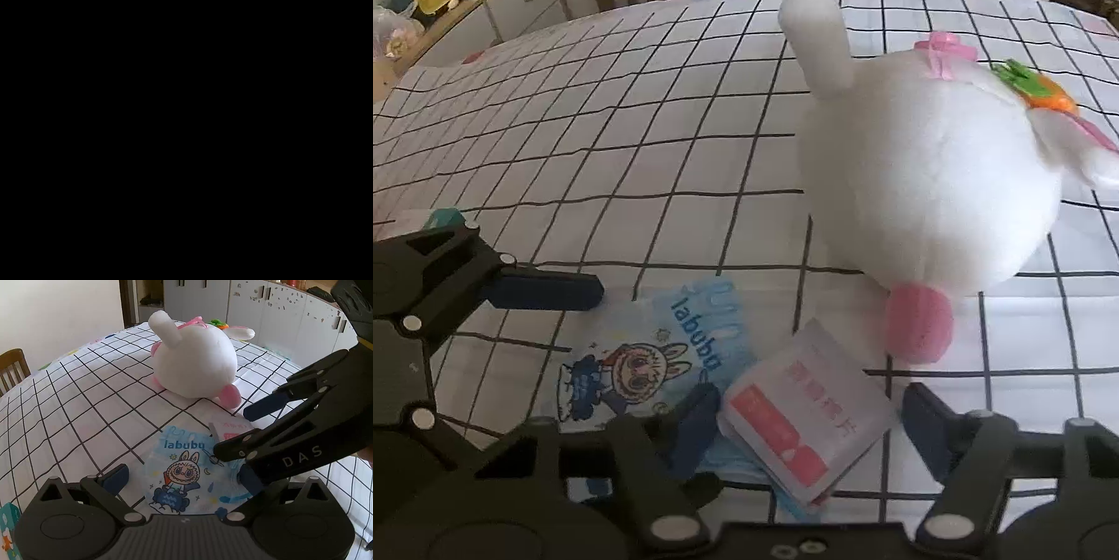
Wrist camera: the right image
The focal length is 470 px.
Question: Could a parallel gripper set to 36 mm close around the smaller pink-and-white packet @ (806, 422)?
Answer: no

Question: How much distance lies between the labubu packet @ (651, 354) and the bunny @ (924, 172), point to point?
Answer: approx. 125 mm

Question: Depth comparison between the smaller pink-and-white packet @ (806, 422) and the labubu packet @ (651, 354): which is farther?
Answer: the labubu packet

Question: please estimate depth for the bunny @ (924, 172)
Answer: approx. 136 mm

